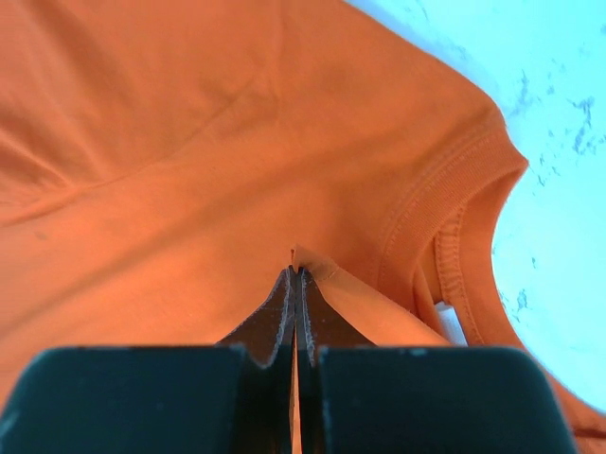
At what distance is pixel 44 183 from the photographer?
0.739 ft

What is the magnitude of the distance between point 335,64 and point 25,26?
6.78 inches

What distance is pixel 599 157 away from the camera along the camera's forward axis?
0.170m

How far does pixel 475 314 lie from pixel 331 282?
8.8cm

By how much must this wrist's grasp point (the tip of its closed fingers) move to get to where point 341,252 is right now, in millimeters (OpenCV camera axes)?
(24, -8, 53)

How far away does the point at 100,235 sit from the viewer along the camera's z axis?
0.749ft

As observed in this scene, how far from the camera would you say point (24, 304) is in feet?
0.834

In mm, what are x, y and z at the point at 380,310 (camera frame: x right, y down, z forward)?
(36, 38, 170)

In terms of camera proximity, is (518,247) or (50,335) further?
(50,335)

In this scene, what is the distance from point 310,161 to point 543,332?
6.09 inches

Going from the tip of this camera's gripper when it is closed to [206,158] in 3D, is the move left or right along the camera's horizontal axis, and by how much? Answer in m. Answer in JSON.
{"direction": "left", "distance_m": 0.050}

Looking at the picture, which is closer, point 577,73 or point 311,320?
point 311,320

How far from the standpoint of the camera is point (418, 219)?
188mm

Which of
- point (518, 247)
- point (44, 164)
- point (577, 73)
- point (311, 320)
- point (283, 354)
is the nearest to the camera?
point (283, 354)

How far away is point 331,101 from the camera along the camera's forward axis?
0.183 meters

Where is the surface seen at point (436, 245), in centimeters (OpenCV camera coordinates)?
(7.0, 0.9, 19.2)

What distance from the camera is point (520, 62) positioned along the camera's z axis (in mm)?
165

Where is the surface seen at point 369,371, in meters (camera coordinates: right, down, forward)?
(0.006, 0.013, 0.033)

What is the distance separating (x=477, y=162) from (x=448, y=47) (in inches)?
2.14

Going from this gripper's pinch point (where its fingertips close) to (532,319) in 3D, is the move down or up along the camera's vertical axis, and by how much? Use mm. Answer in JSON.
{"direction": "down", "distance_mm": 28}

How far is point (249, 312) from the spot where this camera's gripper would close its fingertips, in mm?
85

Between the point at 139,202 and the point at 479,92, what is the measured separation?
0.190m

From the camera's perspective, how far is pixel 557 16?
158mm

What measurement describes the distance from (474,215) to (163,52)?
180 mm

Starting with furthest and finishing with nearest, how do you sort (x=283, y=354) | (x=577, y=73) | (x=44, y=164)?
(x=44, y=164)
(x=577, y=73)
(x=283, y=354)

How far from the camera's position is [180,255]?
0.728 ft

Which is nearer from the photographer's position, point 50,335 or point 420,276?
point 420,276
